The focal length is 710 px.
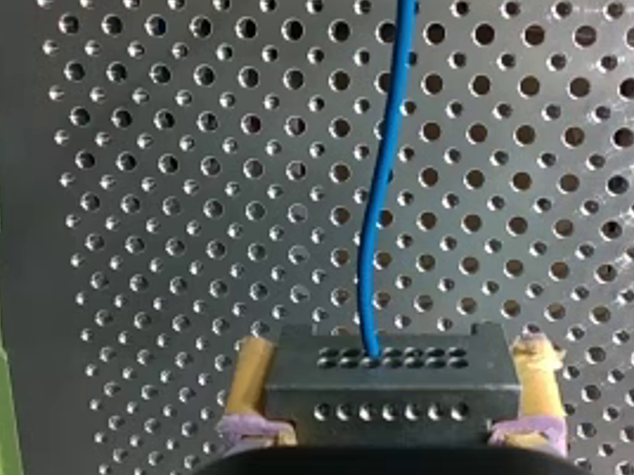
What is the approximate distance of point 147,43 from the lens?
0.323 metres

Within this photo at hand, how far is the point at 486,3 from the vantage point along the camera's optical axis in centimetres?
28.6

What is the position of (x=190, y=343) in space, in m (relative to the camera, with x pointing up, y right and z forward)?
(-0.054, -0.063, 0.364)

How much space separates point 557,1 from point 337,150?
110 millimetres

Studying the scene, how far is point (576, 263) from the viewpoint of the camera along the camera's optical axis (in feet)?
1.015

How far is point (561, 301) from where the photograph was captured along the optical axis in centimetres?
31.5

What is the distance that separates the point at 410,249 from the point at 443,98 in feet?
0.228

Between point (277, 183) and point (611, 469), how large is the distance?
0.213 metres

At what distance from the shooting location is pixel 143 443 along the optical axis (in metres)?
0.388

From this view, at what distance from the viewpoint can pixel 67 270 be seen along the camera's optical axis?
36.6cm

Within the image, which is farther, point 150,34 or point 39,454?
point 39,454

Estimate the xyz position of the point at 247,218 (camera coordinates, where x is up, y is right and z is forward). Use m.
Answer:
(0.009, -0.032, 0.337)

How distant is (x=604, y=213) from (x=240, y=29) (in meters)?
0.177

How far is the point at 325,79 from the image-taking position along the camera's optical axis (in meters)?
0.311

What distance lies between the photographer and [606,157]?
0.967ft

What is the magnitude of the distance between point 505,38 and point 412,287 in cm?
11.7

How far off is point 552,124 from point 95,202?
0.216m

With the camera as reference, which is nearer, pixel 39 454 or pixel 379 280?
pixel 379 280

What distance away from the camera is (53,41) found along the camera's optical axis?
1.090 feet

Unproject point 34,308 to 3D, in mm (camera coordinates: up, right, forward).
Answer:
(-36, -142, 377)
